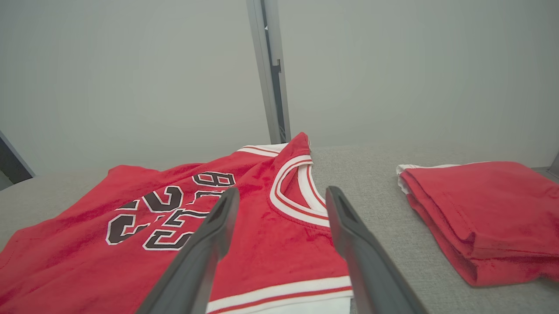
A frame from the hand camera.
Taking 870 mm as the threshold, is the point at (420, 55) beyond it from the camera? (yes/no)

No.

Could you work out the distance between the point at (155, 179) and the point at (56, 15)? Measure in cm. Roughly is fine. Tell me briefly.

The real-world distance between the point at (155, 179) and the point at (56, 15) is approximately 61 cm.

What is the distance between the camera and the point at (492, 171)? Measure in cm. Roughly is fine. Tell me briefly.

The depth of the point at (492, 171) is 23 cm.

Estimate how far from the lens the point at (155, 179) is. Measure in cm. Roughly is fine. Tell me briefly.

From where the picture was taken, the point at (155, 179) is about 32 cm away.

